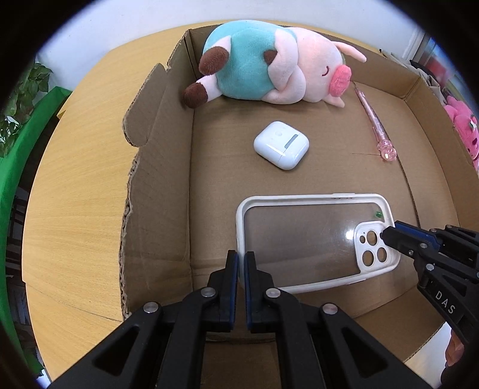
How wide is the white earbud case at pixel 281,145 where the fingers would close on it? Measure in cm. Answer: 4.4 centimetres
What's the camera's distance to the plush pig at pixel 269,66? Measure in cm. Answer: 13.6 centimetres
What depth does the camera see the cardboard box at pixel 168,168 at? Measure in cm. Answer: 12.8 centimetres
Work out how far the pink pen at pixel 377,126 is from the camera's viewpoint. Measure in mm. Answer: 185 millimetres
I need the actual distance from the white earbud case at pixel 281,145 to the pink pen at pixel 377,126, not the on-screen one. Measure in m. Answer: 0.170 metres
